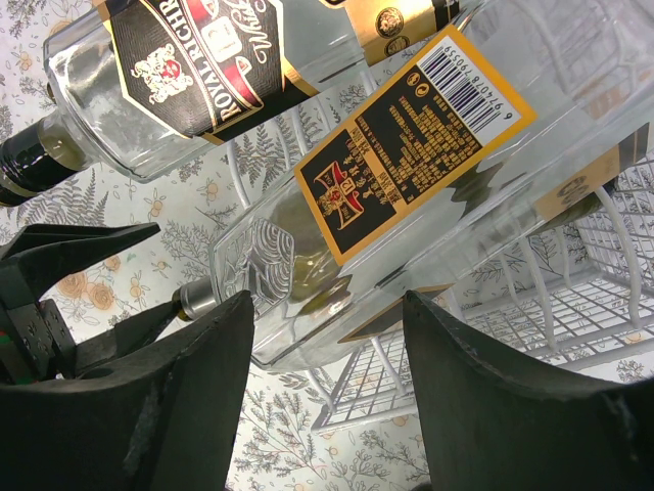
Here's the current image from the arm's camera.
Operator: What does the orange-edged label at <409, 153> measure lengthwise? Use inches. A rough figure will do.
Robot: 3 in.
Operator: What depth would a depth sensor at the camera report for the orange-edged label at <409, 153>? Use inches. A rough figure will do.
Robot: 5 in.
